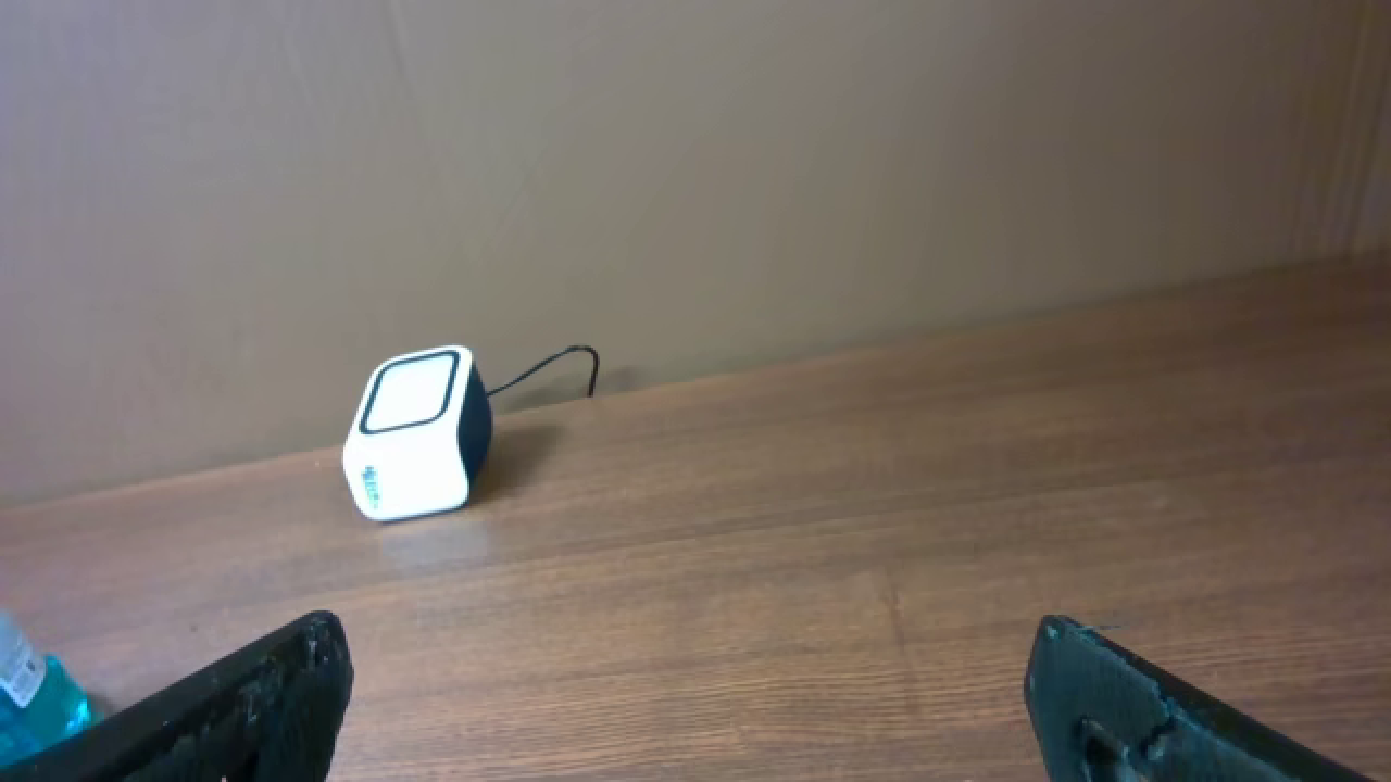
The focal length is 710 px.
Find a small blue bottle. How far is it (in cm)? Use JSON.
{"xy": [46, 707], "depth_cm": 37.0}
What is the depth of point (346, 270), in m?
0.628
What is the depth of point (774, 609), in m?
0.359
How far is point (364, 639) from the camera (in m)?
0.407
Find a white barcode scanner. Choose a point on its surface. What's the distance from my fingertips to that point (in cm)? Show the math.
Where the fingertips would meet: at (687, 647), depth ≈ 9.5 cm
White barcode scanner: at (422, 426), depth ≈ 50.9 cm
Forward = object depth - fingertip depth = 50.9 - 9.5 = 41.4 cm
Right of the fingertips ≈ -19.2 cm
Down from the fingertips ≈ -0.7 cm
Distance = √(forward² + right² + down²) = √(41.4² + (-19.2)² + (-0.7)²) = 45.6 cm
